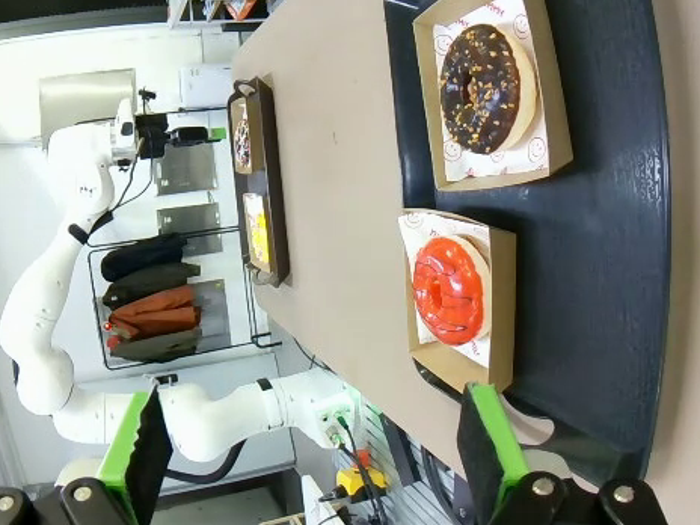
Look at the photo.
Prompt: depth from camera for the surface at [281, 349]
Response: Approximately 4.812 metres.

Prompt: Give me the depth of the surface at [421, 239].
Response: Depth: 0.473 metres.

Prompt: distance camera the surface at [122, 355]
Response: Around 4.264 metres.

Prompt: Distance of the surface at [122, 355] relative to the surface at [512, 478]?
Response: Somewhere around 4.646 metres.

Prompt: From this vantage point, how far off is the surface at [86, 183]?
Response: 0.937 metres or so.

